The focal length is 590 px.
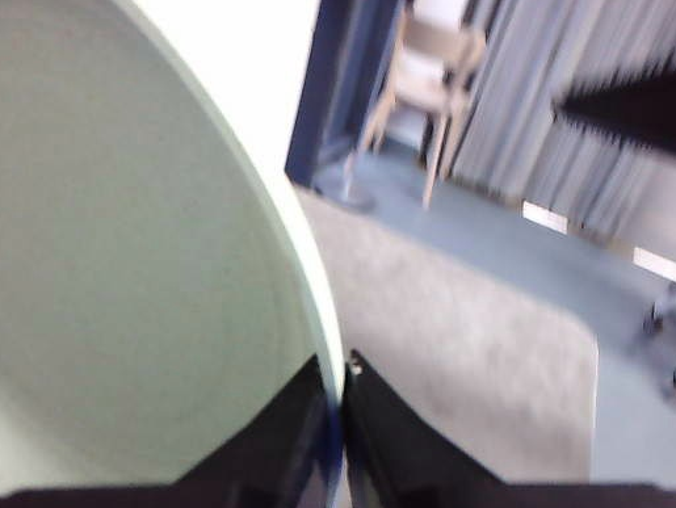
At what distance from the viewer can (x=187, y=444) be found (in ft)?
0.56

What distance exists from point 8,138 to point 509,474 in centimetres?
50.9

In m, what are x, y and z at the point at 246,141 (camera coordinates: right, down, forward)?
(-0.015, -0.018, 0.095)

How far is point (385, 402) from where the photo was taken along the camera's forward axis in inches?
4.10

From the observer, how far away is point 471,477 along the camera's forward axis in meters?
0.08

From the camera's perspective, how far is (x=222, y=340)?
0.15 m

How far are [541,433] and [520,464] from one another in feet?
0.19

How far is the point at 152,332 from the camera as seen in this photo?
0.16m

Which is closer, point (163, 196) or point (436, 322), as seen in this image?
point (163, 196)

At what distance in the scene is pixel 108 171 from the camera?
0.468ft

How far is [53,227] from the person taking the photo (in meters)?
0.16

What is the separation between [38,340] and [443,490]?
0.16 metres

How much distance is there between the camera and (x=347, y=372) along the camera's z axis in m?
0.12

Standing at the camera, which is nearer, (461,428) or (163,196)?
(163,196)

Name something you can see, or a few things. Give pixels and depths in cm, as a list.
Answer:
- green plate (92, 264): 15.9 cm

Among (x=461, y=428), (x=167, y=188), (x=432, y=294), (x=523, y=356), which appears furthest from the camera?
(x=432, y=294)

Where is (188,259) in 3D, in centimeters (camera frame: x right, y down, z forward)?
(-3.6, 0.1, 14.4)

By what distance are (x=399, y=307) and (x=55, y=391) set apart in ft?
1.84
